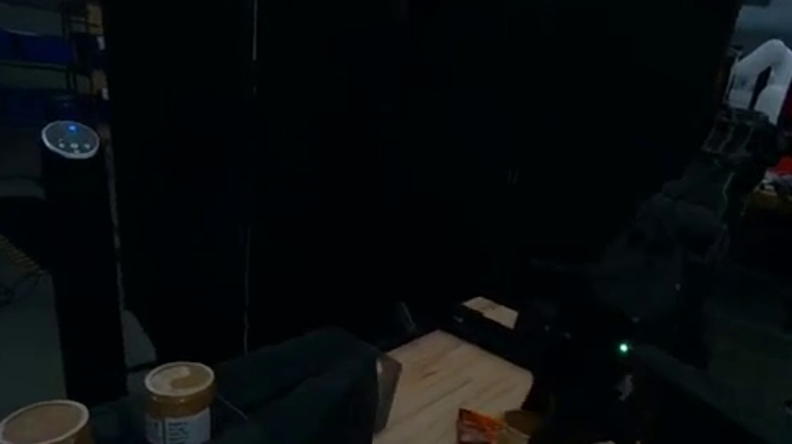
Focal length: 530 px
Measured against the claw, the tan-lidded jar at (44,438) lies left.
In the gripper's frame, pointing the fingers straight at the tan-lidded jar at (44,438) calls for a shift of 32 cm to the left and 19 cm down.
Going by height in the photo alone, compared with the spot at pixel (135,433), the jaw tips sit higher.
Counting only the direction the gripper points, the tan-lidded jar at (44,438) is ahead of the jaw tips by 23 cm.
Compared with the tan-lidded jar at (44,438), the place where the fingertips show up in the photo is higher.
